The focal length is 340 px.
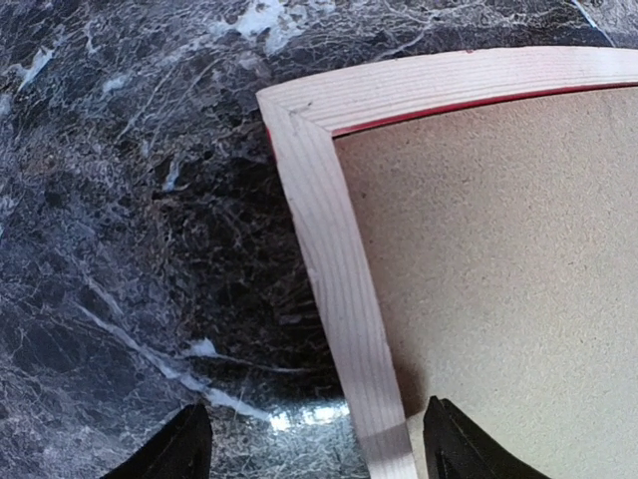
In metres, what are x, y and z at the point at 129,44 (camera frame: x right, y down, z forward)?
(-0.062, -0.067, 0.093)

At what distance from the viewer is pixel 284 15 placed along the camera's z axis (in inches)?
3.78

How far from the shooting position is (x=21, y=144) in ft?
0.30

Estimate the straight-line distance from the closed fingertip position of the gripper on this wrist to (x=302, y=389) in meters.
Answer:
0.02

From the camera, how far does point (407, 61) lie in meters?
0.08

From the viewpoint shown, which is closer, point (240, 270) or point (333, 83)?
point (333, 83)

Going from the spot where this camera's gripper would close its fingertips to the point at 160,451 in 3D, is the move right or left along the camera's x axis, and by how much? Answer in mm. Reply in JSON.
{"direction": "left", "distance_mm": 36}

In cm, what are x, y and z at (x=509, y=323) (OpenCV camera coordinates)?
(6.7, 2.8, 9.9)

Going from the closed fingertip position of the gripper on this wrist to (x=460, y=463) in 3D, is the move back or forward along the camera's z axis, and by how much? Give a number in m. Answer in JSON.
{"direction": "back", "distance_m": 0.027}

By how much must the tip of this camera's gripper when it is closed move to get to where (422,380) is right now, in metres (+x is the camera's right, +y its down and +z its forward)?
(0.033, -0.010, 0.006)

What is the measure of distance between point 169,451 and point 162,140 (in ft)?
0.29

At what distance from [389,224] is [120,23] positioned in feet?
0.38

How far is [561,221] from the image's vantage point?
0.10 m

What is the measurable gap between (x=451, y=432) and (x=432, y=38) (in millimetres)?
123

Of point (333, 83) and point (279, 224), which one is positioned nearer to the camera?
point (333, 83)

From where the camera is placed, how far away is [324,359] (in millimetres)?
107

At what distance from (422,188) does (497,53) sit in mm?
50

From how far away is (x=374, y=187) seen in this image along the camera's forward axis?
91 mm

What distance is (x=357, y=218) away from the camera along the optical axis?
0.09m

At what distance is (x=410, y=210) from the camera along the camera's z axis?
3.64 inches

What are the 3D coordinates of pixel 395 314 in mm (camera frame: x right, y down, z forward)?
(25, 21, 95)

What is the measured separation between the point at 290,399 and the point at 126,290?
0.07 metres

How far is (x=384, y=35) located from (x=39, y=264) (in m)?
0.14

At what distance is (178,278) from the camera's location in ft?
0.33

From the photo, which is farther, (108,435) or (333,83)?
(108,435)
